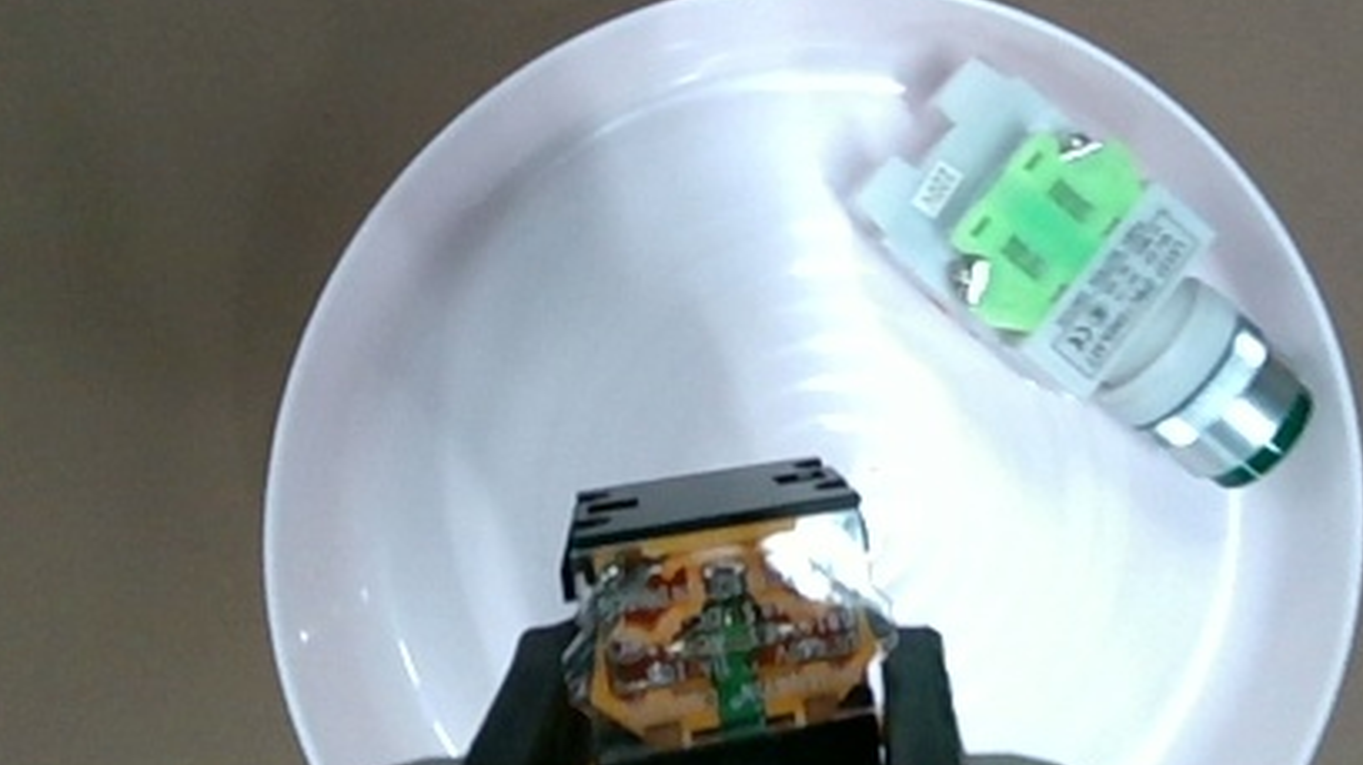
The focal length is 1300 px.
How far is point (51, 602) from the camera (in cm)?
21.7
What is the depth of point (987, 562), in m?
0.234
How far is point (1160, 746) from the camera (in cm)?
23.4
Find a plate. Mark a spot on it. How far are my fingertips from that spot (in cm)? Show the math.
Where the fingertips would meet: pixel (731, 696), depth ≈ 16.4 cm
Plate: pixel (619, 285), depth ≈ 22.5 cm
Forward = object depth - fingertip depth = 22.5 - 16.4 = 6.1 cm
Right of the fingertips ≈ -2.3 cm
Down from the fingertips ≈ -4.9 cm
Straight-line distance = √(forward² + right² + down²) = √(6.1² + (-2.3)² + (-4.9)²) = 8.2 cm
